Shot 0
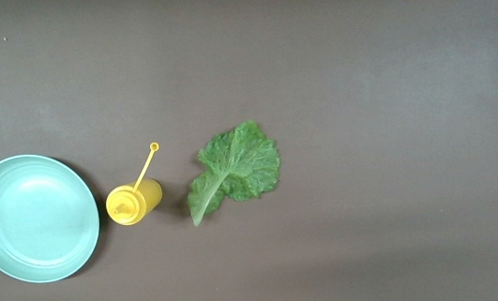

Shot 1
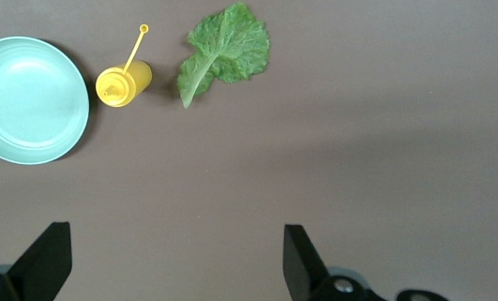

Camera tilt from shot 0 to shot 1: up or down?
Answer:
down
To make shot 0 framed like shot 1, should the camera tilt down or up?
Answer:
down
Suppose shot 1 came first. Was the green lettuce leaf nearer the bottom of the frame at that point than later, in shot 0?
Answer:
no
